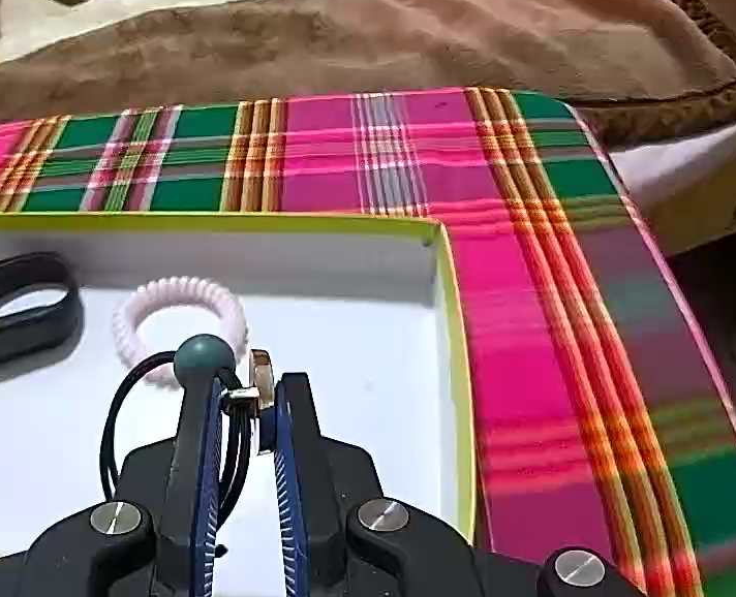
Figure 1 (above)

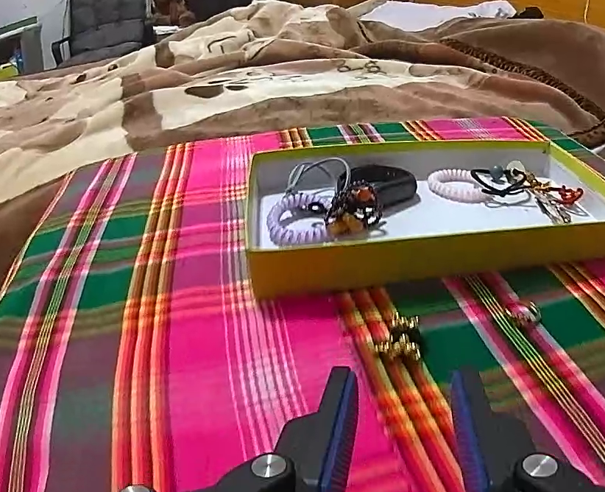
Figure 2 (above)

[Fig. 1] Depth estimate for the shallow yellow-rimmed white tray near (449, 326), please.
About 8.9 inches
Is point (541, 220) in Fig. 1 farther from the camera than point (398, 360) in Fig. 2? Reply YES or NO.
YES
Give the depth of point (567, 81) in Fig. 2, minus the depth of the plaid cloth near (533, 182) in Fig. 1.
19.3 inches
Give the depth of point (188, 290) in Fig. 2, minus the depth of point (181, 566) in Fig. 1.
8.3 inches
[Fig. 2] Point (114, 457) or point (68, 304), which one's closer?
Point (114, 457)
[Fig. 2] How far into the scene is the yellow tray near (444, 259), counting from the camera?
About 10.3 inches
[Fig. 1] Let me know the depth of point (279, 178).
About 12.8 inches
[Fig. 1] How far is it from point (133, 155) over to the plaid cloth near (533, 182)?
About 8.8 inches
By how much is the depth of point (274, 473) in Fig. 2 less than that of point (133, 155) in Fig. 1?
10.4 inches
